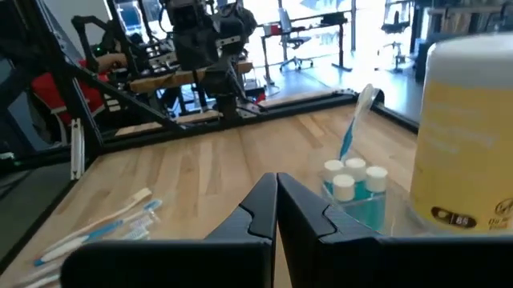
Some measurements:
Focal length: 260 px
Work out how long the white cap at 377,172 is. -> 2.8 cm
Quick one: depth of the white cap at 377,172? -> 28.4 cm
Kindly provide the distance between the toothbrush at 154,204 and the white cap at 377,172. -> 35.5 cm
